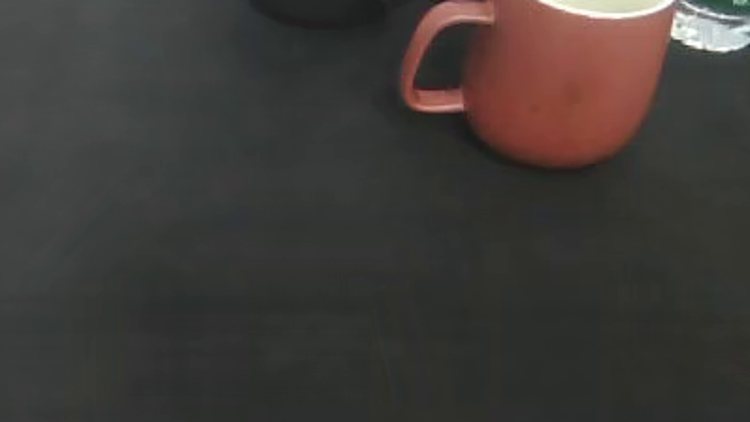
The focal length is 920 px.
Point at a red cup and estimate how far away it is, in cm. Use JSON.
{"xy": [570, 46], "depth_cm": 41.9}
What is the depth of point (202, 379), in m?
0.364
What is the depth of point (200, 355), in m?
0.372
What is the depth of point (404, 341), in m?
0.380
